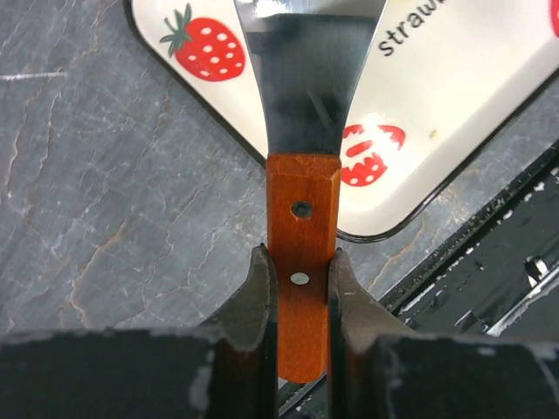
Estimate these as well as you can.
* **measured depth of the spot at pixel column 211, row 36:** 0.281 m
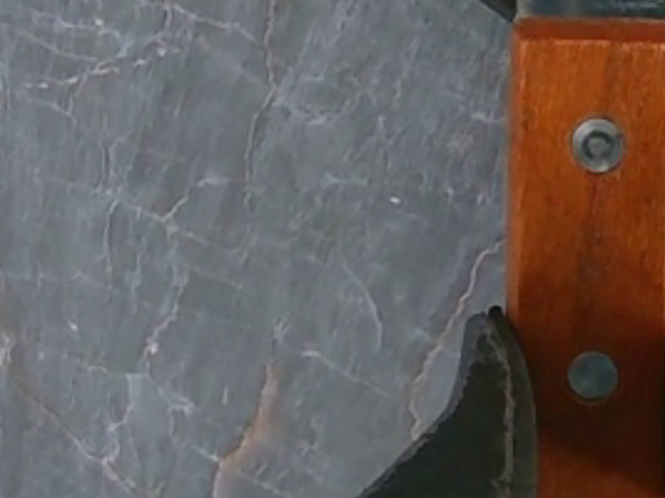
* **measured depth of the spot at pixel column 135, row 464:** 0.274 m
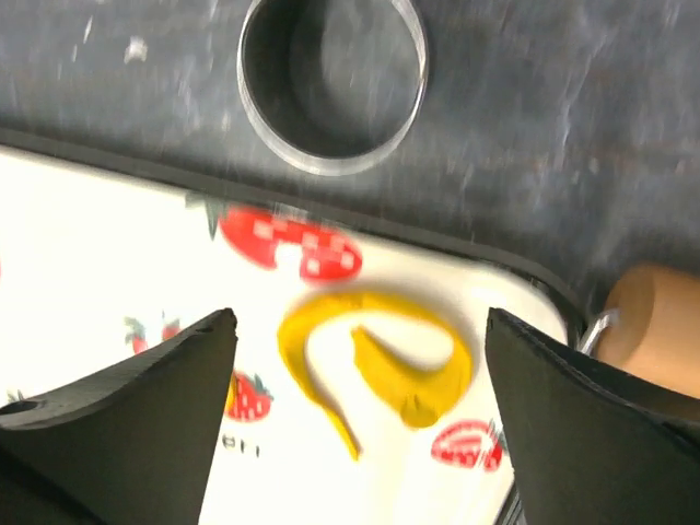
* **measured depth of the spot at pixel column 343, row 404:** 0.243 m
